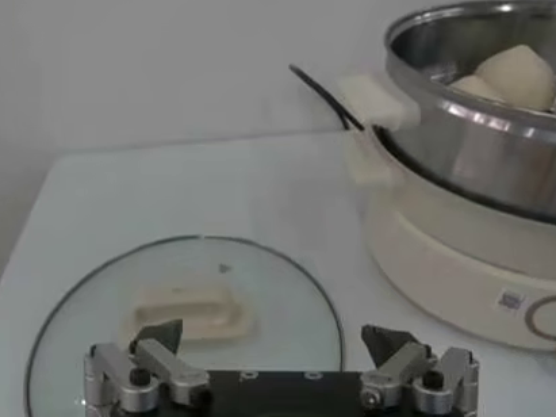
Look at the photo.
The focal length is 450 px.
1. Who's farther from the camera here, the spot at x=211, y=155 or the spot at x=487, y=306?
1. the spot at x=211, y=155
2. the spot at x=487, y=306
1.
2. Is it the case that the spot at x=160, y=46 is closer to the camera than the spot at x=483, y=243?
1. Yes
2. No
2.
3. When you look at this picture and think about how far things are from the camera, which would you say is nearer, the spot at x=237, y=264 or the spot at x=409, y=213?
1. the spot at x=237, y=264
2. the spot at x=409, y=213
2.
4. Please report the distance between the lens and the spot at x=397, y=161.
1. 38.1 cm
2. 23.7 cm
1.
